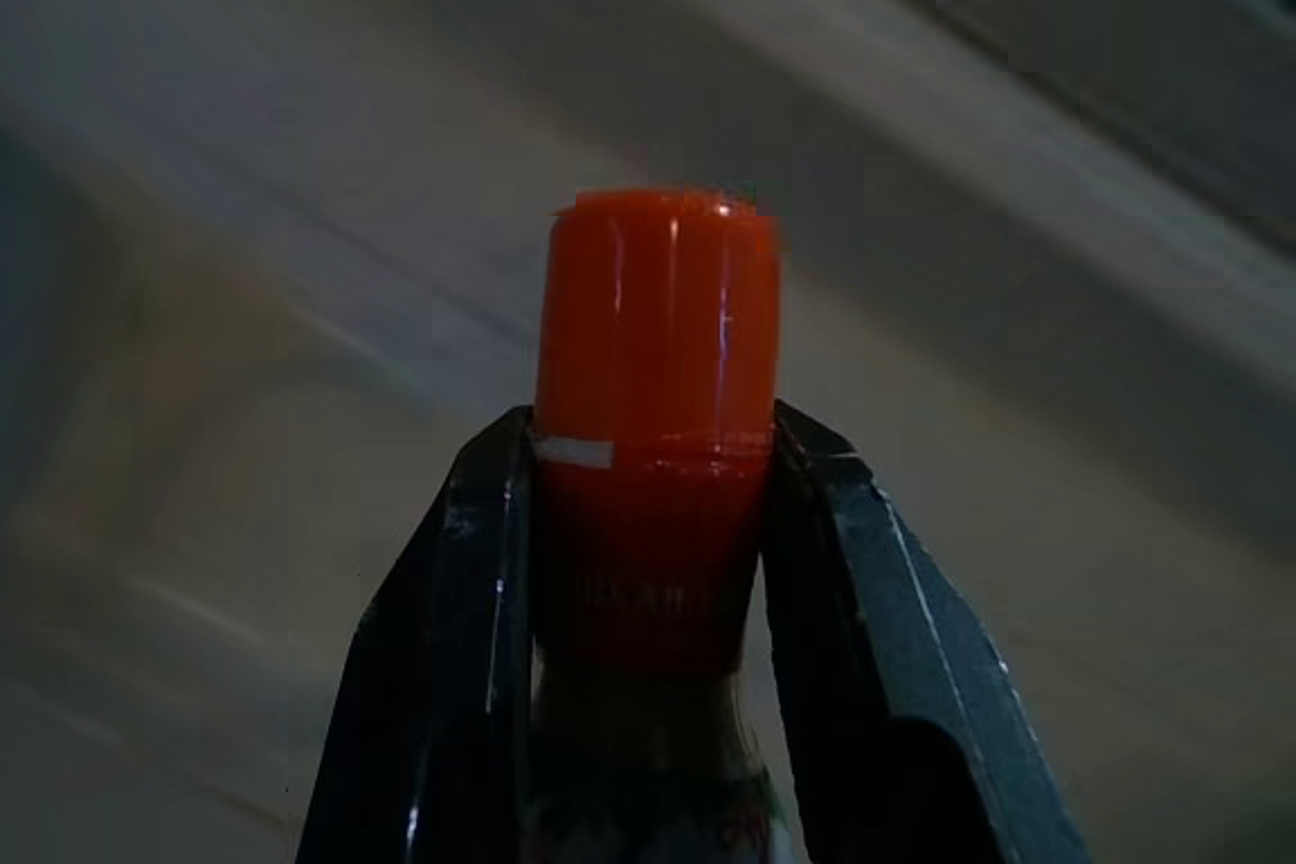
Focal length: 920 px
need width of the orange cap
Use inches. Roughly is fine. Answer in JSON. -> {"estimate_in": 1}
